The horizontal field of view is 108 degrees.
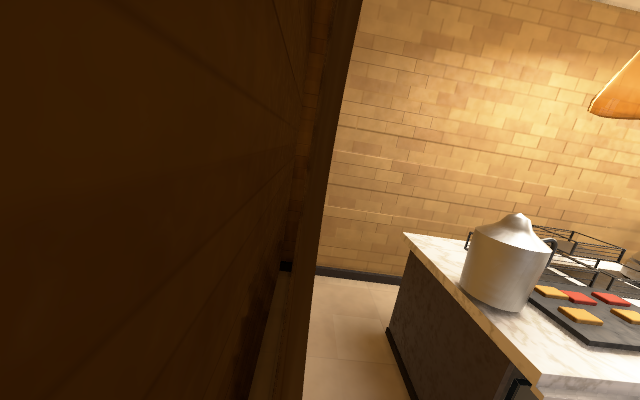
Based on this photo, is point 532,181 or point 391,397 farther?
point 532,181

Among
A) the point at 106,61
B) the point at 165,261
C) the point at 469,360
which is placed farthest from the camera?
the point at 469,360

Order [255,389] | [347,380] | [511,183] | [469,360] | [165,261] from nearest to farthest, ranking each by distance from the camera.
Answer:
[165,261] → [469,360] → [255,389] → [347,380] → [511,183]

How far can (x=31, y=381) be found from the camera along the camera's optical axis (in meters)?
0.134

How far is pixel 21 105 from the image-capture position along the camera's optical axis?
0.363 ft

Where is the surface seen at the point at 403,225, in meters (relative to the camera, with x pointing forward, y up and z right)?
(2.645, -0.289, 0.947)

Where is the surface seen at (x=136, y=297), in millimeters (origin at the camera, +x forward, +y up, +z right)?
(217, -91, -170)

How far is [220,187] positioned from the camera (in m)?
0.391

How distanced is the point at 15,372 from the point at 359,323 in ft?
7.416

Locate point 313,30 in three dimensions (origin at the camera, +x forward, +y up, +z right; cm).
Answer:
(213.1, 154.9, -5.9)

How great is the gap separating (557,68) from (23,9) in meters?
3.505

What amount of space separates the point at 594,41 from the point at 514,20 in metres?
0.842

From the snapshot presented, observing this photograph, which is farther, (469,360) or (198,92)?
(469,360)

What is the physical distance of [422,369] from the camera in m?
1.461

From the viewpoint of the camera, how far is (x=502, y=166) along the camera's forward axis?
251.5 cm

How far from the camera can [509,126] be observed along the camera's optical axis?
2.411 metres

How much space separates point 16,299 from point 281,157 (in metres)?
1.123

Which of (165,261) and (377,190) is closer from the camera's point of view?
(165,261)

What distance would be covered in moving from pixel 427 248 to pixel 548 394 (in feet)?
3.028

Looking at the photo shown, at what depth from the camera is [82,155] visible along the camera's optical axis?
5.68 inches

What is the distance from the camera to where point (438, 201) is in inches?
101.90

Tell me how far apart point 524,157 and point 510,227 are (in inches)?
82.68

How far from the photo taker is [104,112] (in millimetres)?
155
